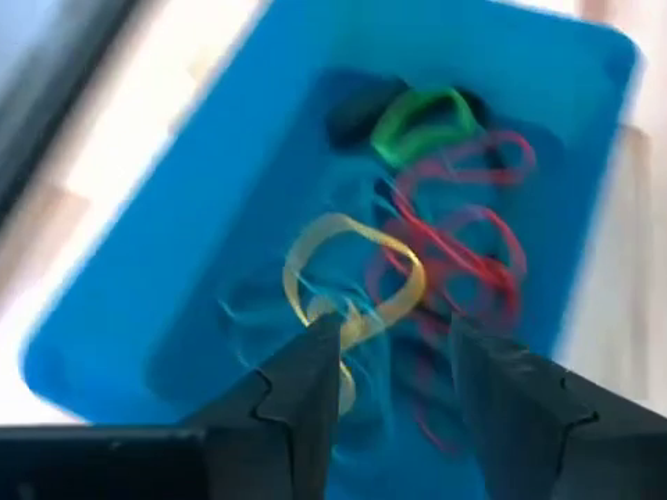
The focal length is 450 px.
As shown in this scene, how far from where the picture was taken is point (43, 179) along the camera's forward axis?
29.1 centimetres

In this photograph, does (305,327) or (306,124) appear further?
(306,124)

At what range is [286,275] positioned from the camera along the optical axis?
0.799ft

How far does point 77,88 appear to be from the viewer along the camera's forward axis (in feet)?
1.016

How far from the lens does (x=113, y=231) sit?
19.5 cm

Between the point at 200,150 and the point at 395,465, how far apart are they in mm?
177

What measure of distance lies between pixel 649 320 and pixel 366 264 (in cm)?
14.7

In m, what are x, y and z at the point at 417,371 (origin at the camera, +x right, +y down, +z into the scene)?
(0.041, 0.059, 0.217)

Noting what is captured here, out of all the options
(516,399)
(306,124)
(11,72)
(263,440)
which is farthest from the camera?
(11,72)

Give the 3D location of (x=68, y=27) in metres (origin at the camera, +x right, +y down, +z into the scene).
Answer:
(-0.185, -0.156, 0.323)

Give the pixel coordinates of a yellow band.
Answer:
(352, 271)

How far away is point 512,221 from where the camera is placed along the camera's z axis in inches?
9.62

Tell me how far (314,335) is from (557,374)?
45mm

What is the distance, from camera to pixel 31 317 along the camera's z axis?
0.837 ft

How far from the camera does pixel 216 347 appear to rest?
0.771 feet

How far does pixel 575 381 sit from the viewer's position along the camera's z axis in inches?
2.71

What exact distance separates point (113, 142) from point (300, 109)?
0.124m

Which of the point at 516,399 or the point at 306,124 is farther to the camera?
the point at 306,124
